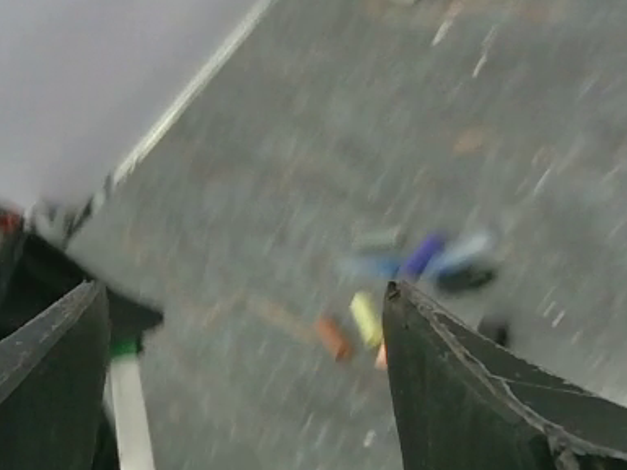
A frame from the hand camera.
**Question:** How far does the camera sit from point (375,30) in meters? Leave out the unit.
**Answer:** 0.558

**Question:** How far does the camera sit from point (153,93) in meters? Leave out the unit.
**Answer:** 0.729

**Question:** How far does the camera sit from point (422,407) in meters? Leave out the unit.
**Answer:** 0.117

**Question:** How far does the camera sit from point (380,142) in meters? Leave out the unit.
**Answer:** 0.514

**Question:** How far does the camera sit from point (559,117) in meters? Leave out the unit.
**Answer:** 0.440

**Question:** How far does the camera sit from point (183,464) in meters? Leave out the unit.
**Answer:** 0.510

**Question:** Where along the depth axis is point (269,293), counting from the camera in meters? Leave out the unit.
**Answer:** 0.521

